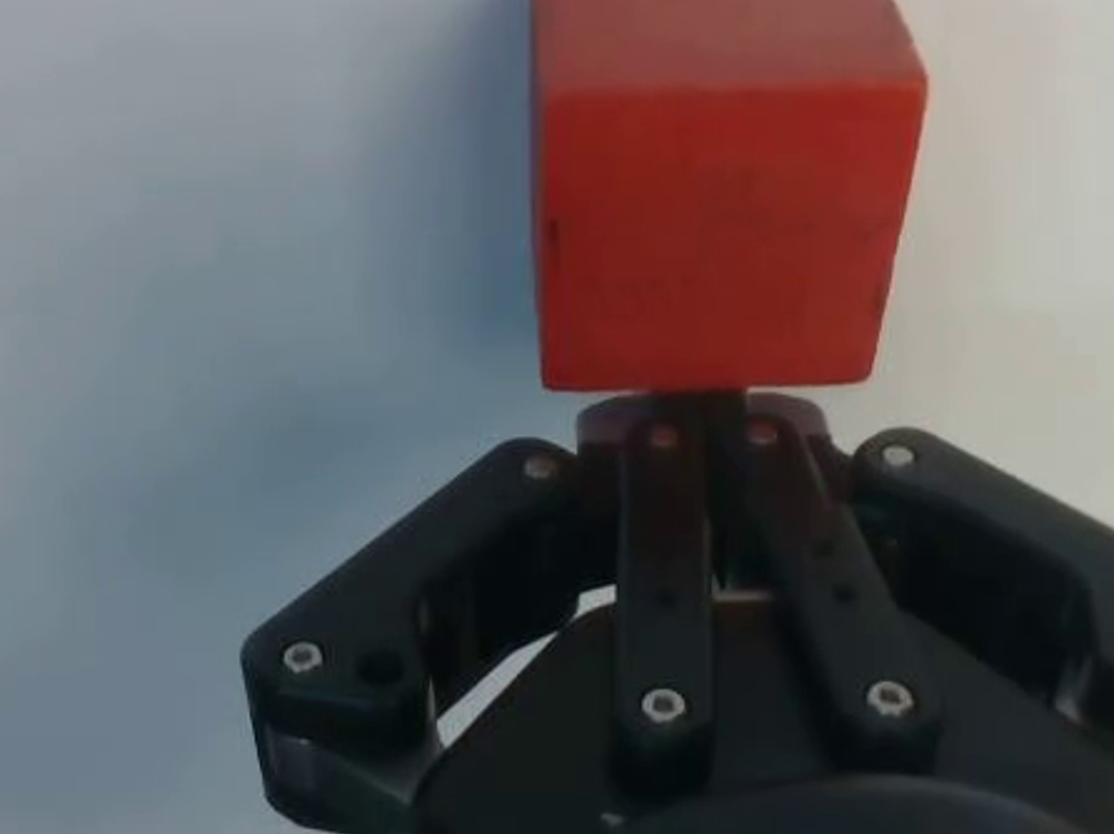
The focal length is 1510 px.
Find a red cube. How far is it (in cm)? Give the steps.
Location: (723, 171)
Endpoints: (535, 173), (912, 173)
Apparent size = 912 - 535 = 377 px
True size ≈ 4.4 cm
Distance = focal length * true size / apparent size = 1510 * 4.4 / 377 = 17.6 cm
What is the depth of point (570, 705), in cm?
14.9
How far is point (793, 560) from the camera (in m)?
0.160
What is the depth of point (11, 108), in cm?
25.3
